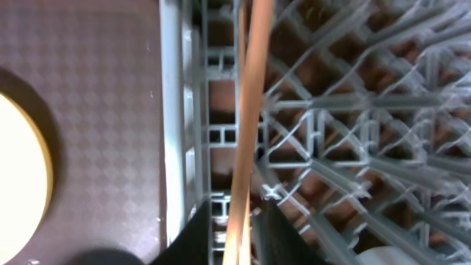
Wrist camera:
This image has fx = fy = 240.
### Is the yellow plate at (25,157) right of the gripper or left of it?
Left.

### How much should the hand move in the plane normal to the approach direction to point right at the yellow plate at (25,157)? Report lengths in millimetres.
Left 193 millimetres; down 42 millimetres.

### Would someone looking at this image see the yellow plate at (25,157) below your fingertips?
No.

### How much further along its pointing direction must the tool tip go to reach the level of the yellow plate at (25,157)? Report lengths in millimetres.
Approx. 116 millimetres.

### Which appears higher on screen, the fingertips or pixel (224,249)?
The fingertips.

